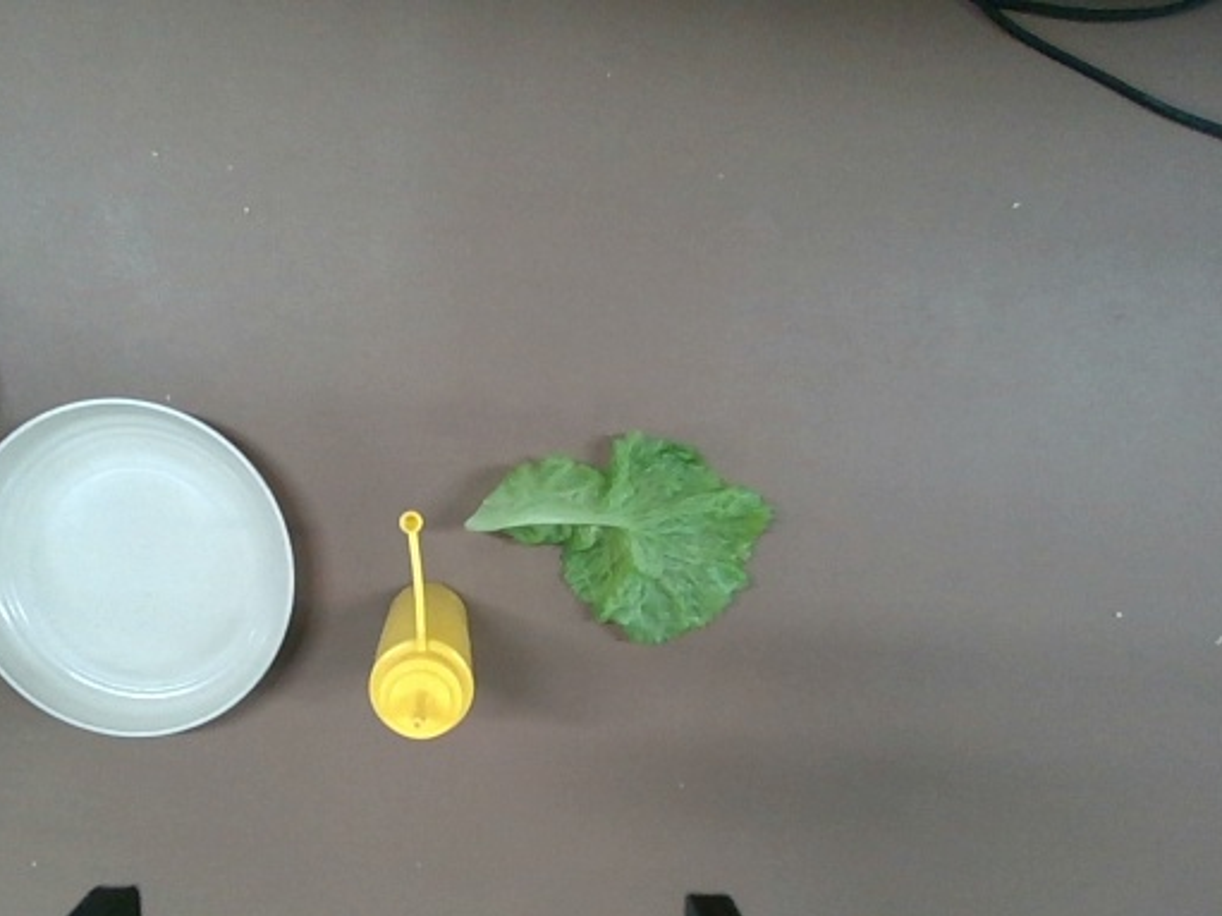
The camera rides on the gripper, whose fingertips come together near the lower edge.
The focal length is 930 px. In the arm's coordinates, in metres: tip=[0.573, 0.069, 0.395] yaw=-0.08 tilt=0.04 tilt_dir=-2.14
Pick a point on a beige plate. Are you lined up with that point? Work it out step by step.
Beige plate: pixel (123, 565)
Going straight down, the gripper lands at: (470, 576)
Offset right in the picture ~ -0.206 m
Offset up in the picture ~ 0.010 m
Picture right, in the arm's axes = (cos(yaw), sin(yaw)) = (cos(-0.08), sin(-0.08)) = (0.997, -0.080)
Picture up, in the arm's axes = (-sin(yaw), cos(yaw)) = (0.080, 0.997)
Move = offset right * picture right + offset up * picture up = -0.206 * (0.997, -0.080) + 0.010 * (0.080, 0.997) = (-0.205, 0.026) m
New position = tip + move = (0.573, 0.069) + (-0.205, 0.026) = (0.368, 0.095) m
Length of the move = sqrt((-0.205)**2 + 0.026**2) = 0.207 m
Lined up (within 0.02 m)? 0.207 >= 0.02, so no
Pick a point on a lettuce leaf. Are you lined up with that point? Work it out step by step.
Lettuce leaf: pixel (642, 532)
Going straight down, the gripper lands at: (470, 576)
Offset right in the picture ~ 0.099 m
Offset up in the picture ~ 0.028 m
Picture right, in the arm's axes = (cos(yaw), sin(yaw)) = (cos(-0.08), sin(-0.08)) = (0.997, -0.080)
Picture up, in the arm's axes = (-sin(yaw), cos(yaw)) = (0.080, 0.997)
Move = offset right * picture right + offset up * picture up = 0.099 * (0.997, -0.080) + 0.028 * (0.080, 0.997) = (0.101, 0.020) m
New position = tip + move = (0.573, 0.069) + (0.101, 0.020) = (0.674, 0.089) m
Length of the move = sqrt(0.101**2 + 0.020**2) = 0.103 m
Lined up (within 0.02 m)? 0.103 >= 0.02, so no
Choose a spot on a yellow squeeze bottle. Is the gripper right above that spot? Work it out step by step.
Yellow squeeze bottle: pixel (419, 661)
Going straight down, the gripper lands at: (470, 576)
Offset right in the picture ~ -0.020 m
Offset up in the picture ~ -0.015 m
Picture right, in the arm's axes = (cos(yaw), sin(yaw)) = (cos(-0.08), sin(-0.08)) = (0.997, -0.080)
Picture up, in the arm's axes = (-sin(yaw), cos(yaw)) = (0.080, 0.997)
Move = offset right * picture right + offset up * picture up = -0.020 * (0.997, -0.080) + (-0.015) * (0.080, 0.997) = (-0.021, -0.013) m
New position = tip + move = (0.573, 0.069) + (-0.021, -0.013) = (0.552, 0.056) m
Length of the move = sqrt((-0.021)**2 + (-0.013)**2) = 0.025 m
Lined up (within 0.02 m)? 0.025 >= 0.02, so no
